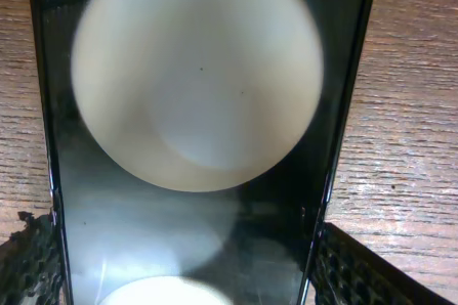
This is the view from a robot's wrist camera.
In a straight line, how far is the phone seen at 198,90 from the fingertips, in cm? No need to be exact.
4 cm
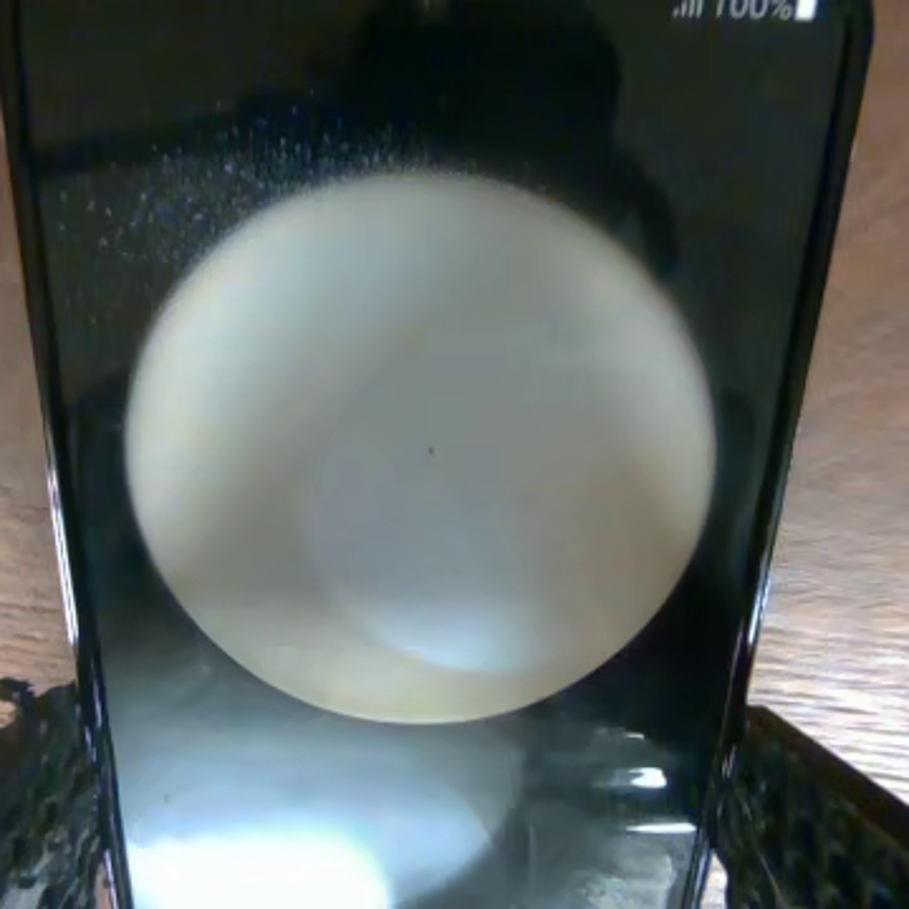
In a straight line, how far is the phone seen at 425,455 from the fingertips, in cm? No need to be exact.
4 cm
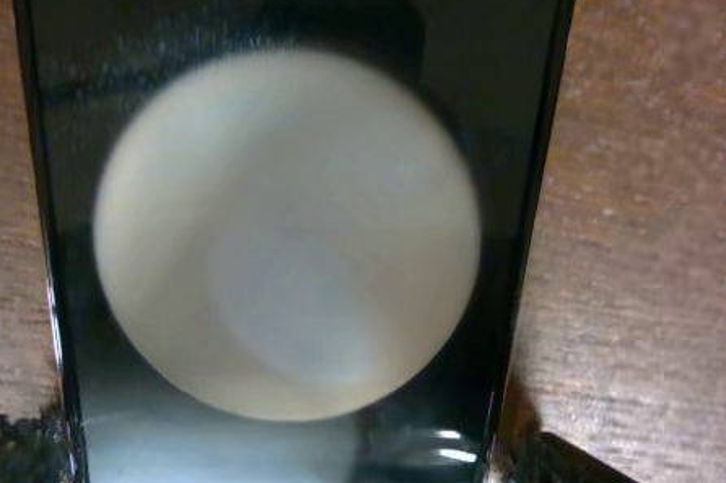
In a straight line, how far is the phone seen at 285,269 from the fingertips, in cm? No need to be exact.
4 cm
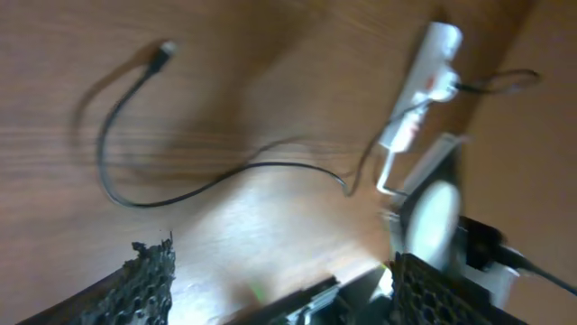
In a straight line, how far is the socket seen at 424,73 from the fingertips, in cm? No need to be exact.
44 cm
